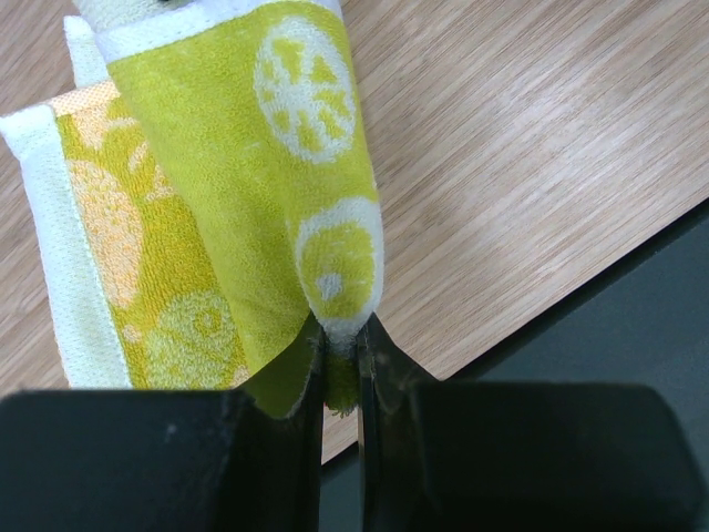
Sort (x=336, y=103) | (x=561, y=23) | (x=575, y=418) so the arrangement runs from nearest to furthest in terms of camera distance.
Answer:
(x=575, y=418) → (x=336, y=103) → (x=561, y=23)

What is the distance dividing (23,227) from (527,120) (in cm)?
19.7

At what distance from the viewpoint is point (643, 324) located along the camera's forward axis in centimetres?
15.5

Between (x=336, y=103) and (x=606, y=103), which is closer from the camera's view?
(x=336, y=103)

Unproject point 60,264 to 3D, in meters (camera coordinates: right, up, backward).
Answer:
(-0.103, 0.001, -0.150)

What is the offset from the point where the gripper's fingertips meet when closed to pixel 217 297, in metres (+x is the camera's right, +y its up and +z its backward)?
(-0.044, 0.008, 0.000)

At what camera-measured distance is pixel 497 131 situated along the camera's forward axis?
149 mm

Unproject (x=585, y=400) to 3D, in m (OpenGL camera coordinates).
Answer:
(0.018, -0.010, -0.034)

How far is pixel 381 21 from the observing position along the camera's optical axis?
0.145 m

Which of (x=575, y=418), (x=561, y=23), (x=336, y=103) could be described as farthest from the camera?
(x=561, y=23)

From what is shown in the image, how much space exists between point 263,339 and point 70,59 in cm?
12.6

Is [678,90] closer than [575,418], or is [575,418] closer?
[575,418]

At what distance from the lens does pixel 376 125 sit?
0.152 metres

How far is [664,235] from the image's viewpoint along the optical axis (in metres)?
0.150

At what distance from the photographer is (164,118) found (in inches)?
5.20

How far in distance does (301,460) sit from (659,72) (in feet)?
0.524

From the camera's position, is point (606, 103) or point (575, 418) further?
point (606, 103)

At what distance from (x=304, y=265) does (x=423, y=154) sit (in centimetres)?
6.4

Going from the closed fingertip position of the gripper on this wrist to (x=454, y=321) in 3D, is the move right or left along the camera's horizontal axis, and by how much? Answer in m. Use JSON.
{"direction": "right", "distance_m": 0.041}

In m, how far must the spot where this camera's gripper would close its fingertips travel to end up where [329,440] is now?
0.062

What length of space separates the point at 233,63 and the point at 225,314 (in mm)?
80

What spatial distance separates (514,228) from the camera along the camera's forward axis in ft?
0.508

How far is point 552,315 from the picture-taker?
16.0 cm

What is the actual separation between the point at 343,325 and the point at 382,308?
50mm

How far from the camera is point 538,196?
0.152 metres

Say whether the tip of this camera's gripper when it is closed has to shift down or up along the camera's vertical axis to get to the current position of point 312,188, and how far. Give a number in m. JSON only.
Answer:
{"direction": "up", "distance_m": 0.039}

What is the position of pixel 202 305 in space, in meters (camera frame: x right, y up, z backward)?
(-0.053, -0.013, -0.149)
